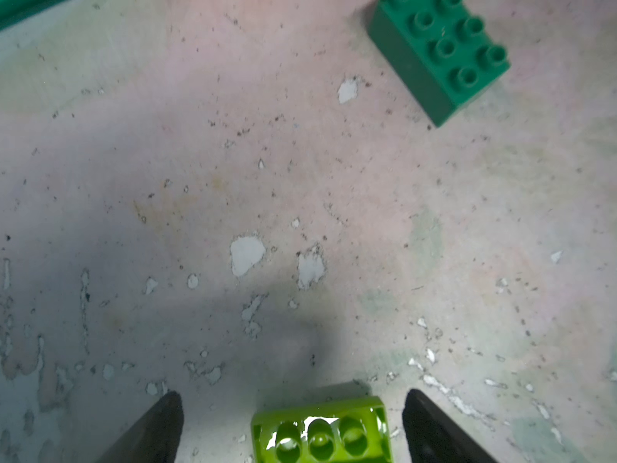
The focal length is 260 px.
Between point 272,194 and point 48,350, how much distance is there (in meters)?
0.146

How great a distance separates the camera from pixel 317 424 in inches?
4.65

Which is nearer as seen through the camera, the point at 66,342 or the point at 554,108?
the point at 66,342

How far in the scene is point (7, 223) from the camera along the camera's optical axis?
136mm

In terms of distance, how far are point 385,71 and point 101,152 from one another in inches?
6.49

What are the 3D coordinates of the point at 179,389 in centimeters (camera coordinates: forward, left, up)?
(12.8, 6.9, -7.8)

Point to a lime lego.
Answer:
(321, 430)

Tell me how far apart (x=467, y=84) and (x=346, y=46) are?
0.221ft

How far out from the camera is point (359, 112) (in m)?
0.151

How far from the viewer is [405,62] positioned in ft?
0.476

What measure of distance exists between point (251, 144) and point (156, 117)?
0.184 ft

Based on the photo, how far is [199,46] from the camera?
15.3 centimetres

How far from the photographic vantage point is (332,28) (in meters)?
0.157

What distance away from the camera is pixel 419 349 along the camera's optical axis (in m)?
0.136

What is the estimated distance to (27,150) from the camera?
0.464ft

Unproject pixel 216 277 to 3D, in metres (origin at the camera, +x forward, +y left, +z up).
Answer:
(0.136, 0.050, -0.024)
